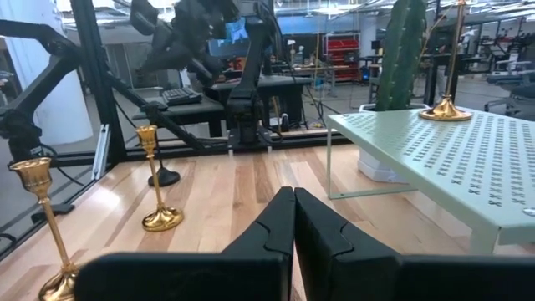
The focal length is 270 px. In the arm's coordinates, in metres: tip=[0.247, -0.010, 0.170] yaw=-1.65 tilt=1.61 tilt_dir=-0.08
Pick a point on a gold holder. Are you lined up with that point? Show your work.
Gold holder: pixel (164, 218)
Where the gripper would land if lowered straight down: below the picture
Error right in the picture ~ -0.188 m
Error up in the picture ~ 0.288 m
Picture right, in the arm's axes = (cos(yaw), sin(yaw)) = (cos(-1.65), sin(-1.65)) = (-0.079, -0.997)
Picture up, in the arm's axes = (-sin(yaw), cos(yaw)) = (0.997, -0.079)
Move = error right * picture right + error up * picture up = -0.188 * (-0.079, -0.997) + 0.288 * (0.997, -0.079) = (0.302, 0.165) m
Target = tip + move = (0.247, -0.010) + (0.302, 0.165) = (0.549, 0.155) m
Length of the move = sqrt(0.302**2 + 0.165**2) = 0.344 m
Lined up (within 0.02 m)? 0.344 >= 0.02, so no
